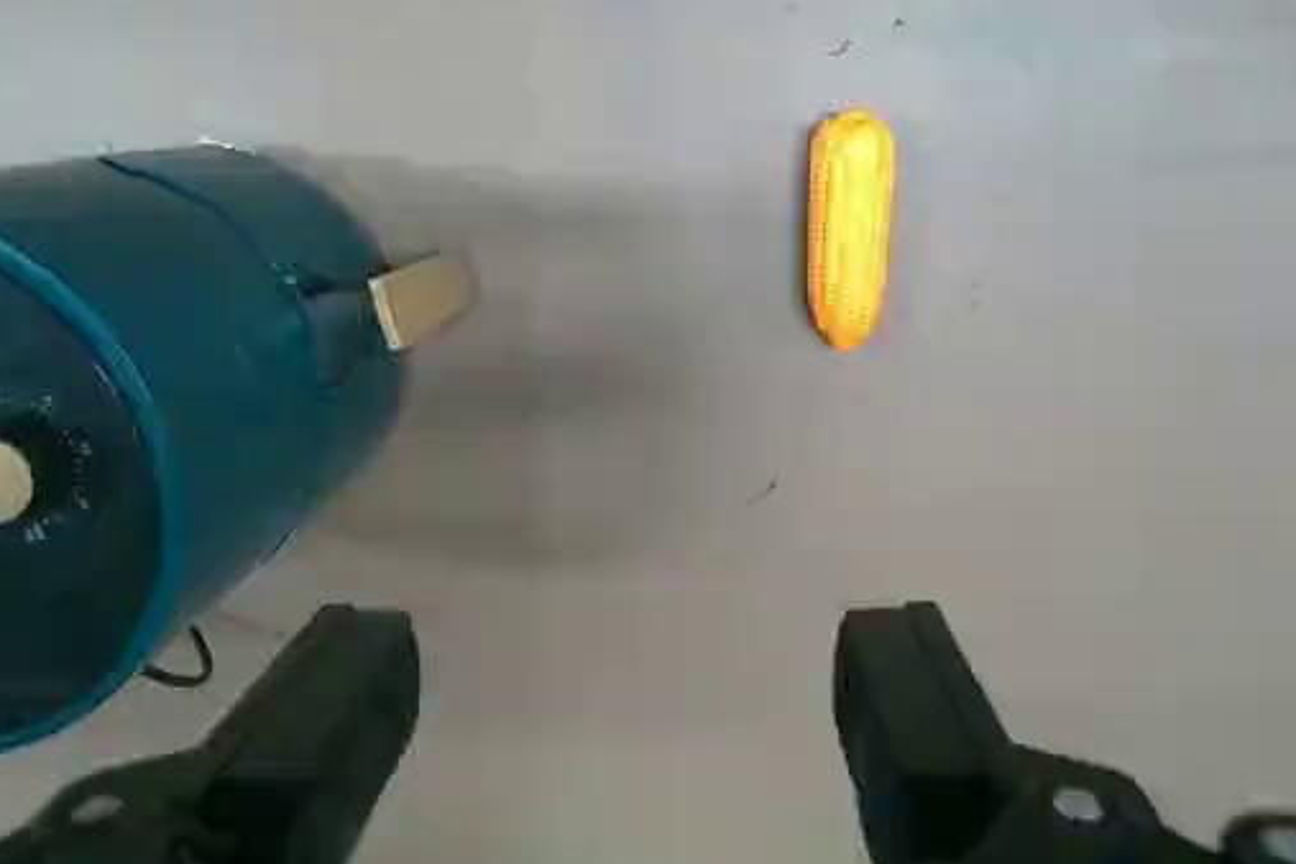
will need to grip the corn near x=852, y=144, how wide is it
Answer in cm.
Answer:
About 4.5 centimeters
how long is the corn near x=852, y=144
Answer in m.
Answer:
About 0.132 meters
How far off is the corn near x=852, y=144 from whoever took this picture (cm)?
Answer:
About 53.1 centimeters
